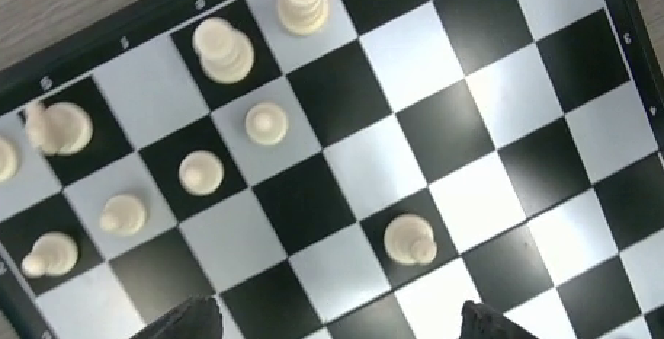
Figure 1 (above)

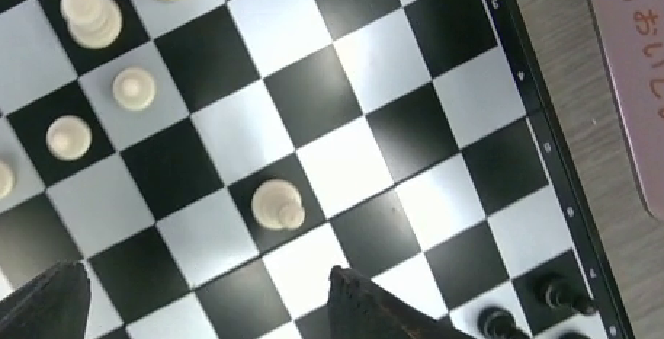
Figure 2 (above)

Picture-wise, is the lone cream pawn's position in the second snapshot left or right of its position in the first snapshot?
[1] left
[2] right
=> 1
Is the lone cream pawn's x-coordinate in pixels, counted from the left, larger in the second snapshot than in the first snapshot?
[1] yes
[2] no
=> 2
